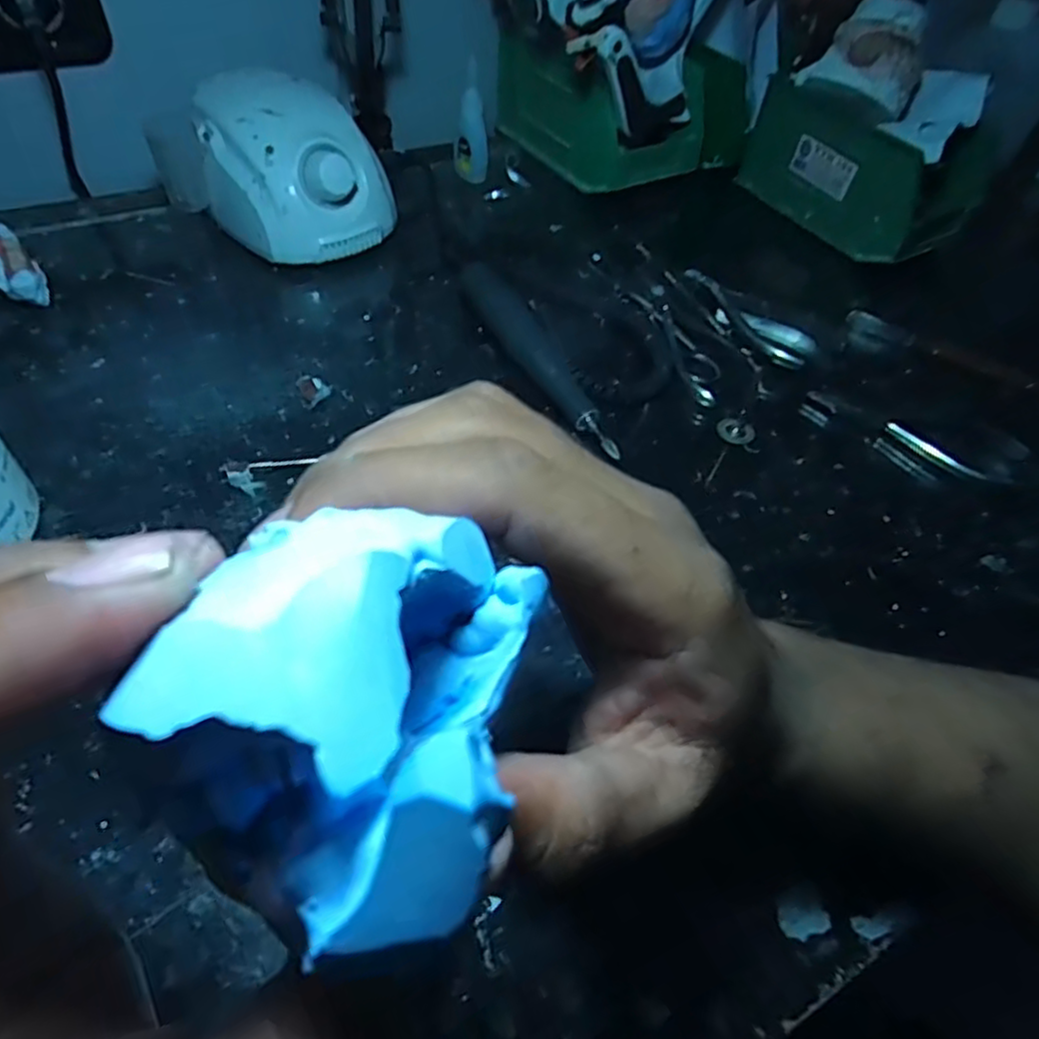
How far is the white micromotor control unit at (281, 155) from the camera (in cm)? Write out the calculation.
Edges: (202, 169), (384, 169)
Real span ≈ 12.7 cm
Apparent span = 384 - 202 = 182 px
Focal length ≈ 670 px
Depth = focal length × real span / apparent span = 670 × 12.7 / 182 = 46.8 cm
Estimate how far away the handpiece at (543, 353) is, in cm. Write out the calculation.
Edges: (464, 263), (619, 457)
Real span ≈ 15.0 cm
Apparent span = √((619 - 464)² + (457 - 263)²) = 248 px
Depth = focal length × real span / apparent span = 670 × 15.0 / 248 = 40.5 cm
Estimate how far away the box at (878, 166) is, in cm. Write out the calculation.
Edges: (738, 167), (991, 167)
Real span ≈ 20.5 cm
Apparent span = 991 - 738 = 253 px
Depth = focal length × real span / apparent span = 670 × 20.5 / 253 = 54.3 cm
